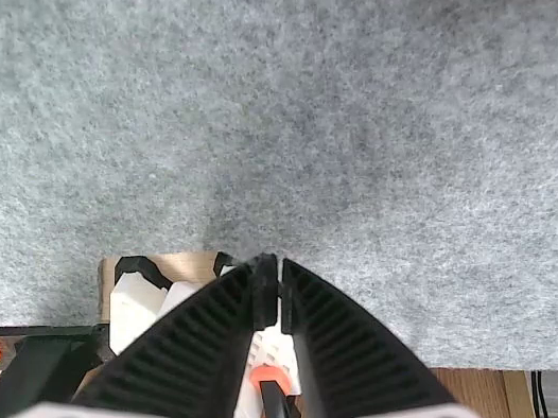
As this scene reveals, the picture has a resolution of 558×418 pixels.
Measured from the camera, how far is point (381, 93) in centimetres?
16.0

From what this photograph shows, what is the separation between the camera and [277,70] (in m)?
0.16

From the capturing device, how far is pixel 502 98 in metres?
0.15

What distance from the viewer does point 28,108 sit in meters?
0.20

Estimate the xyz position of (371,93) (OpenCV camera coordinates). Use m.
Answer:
(0.032, -0.039, 0.161)

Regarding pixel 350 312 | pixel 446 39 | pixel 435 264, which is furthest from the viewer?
pixel 435 264

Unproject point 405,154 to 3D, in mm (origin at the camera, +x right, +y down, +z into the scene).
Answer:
(47, -20, 173)

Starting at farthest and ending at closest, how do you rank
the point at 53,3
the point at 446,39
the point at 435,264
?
1. the point at 435,264
2. the point at 53,3
3. the point at 446,39

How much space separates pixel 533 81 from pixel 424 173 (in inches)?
1.89

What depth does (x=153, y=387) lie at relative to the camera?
3.42 inches

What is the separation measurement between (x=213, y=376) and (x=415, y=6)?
0.384ft

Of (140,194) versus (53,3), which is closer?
(53,3)

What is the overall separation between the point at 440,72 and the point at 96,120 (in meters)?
0.13

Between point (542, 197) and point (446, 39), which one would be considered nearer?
point (446, 39)

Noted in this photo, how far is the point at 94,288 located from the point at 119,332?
0.03 meters

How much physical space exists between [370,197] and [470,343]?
100 millimetres

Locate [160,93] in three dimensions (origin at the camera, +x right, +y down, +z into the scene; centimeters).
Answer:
(-4.4, -4.3, 17.9)

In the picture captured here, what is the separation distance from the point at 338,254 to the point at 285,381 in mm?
81

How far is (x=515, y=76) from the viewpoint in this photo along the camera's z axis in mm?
147

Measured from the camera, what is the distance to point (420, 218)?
19.0 cm

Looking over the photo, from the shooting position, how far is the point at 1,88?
0.19 m

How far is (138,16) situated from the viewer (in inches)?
6.35

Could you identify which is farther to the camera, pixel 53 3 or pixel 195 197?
pixel 195 197
